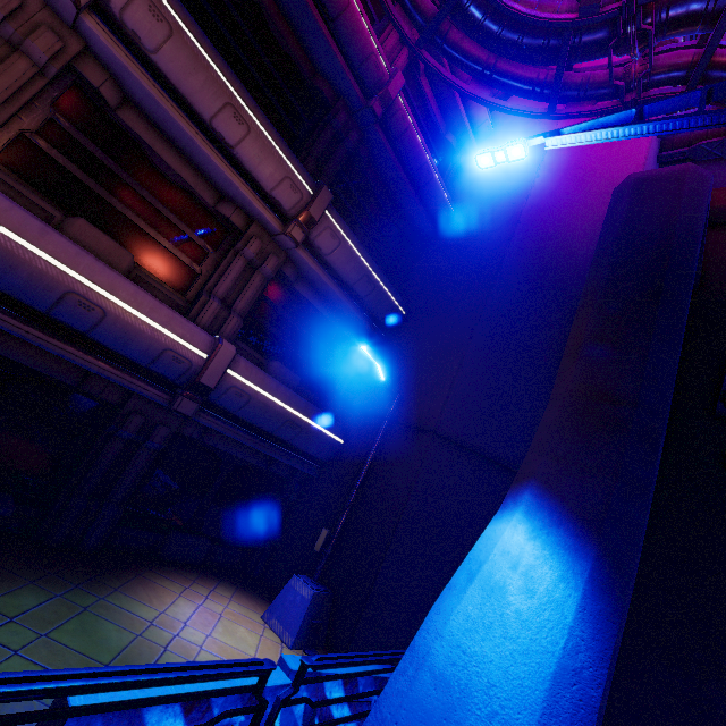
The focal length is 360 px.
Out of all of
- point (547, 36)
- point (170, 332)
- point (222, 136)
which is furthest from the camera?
point (547, 36)

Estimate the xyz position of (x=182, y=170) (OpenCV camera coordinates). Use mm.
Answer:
(-3849, -4091, 7723)

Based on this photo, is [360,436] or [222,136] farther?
[360,436]

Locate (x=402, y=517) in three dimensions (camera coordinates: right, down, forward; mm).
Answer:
(932, 3686, 8641)

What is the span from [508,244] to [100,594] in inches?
500

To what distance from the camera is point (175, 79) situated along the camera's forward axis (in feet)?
21.9

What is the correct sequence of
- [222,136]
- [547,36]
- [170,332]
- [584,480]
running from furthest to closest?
[547,36] > [222,136] > [170,332] > [584,480]

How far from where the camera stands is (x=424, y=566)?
8.36 metres

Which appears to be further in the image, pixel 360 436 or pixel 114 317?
pixel 360 436

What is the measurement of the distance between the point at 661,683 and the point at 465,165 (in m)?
16.1

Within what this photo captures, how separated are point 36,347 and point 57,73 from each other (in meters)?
4.58

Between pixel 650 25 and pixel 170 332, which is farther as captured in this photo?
pixel 650 25

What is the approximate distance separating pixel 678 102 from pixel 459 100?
1176 cm

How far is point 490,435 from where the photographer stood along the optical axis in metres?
9.39

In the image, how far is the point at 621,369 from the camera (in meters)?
5.54

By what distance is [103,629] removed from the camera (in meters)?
5.15

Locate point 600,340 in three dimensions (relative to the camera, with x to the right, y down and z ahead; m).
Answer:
(3.88, -0.36, 5.93)

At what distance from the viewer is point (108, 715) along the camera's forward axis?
292 centimetres

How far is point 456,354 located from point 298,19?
926cm

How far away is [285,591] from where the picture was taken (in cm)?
787

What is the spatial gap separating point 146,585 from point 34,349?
4.75m

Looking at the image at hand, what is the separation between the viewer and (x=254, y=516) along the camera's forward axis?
10250 millimetres

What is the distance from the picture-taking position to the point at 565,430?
536cm
